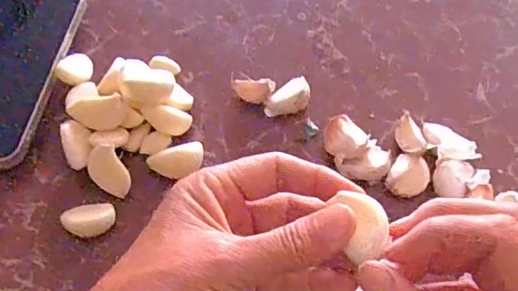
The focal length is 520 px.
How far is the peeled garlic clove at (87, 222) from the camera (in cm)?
30.0
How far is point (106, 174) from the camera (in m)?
0.30
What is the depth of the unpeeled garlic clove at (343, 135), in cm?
33.8
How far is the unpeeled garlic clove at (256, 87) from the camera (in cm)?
35.5
